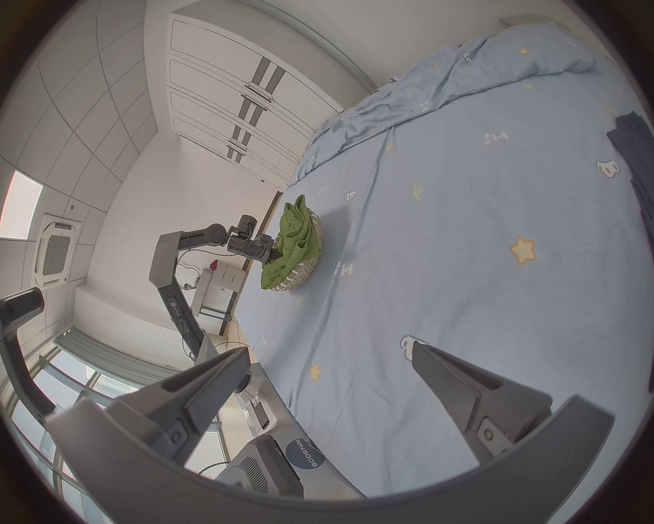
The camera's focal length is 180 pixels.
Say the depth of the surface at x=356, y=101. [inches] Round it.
40 inches

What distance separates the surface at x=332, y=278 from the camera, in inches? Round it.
16 inches

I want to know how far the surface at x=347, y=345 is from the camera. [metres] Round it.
0.32 metres

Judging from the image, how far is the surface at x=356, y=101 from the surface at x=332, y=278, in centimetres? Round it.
137 centimetres

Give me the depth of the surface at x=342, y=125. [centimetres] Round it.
70 centimetres

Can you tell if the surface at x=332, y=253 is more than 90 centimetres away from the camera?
Nope

